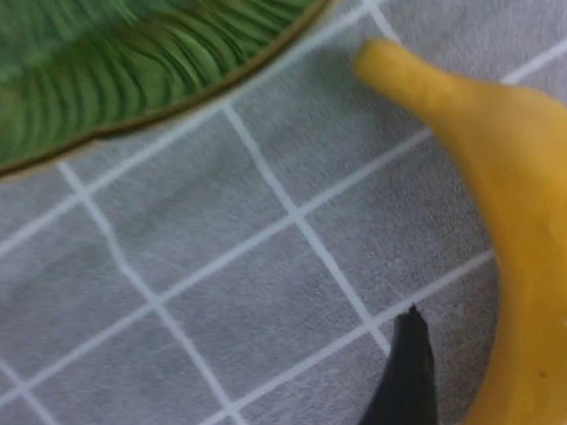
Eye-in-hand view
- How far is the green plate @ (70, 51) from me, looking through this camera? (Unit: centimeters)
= 17.6
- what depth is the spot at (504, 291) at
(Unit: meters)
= 0.142
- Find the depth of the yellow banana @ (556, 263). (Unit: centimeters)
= 12.9
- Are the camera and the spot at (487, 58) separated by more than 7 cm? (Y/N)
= Y
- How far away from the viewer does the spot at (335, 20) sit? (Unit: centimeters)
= 16.3
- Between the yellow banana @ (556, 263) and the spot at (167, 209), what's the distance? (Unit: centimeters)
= 10.6
